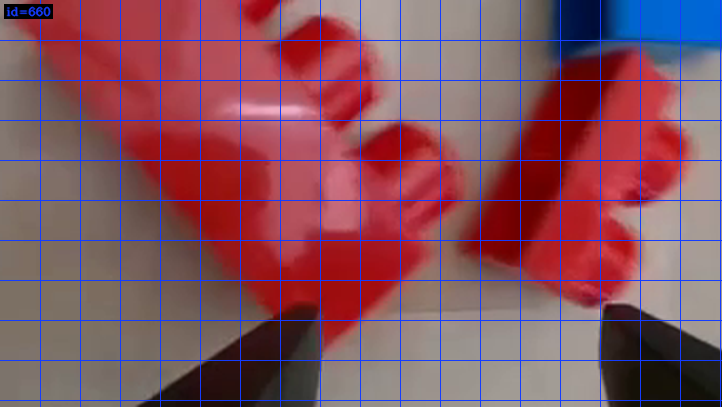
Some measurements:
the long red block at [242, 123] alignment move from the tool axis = Left by 4.4 cm, then up by 2.2 cm.
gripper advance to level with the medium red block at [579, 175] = 6.6 cm.
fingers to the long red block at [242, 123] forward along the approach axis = 4.8 cm.
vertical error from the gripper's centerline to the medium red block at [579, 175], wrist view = Up by 0.4 cm.
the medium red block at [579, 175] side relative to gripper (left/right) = Right.
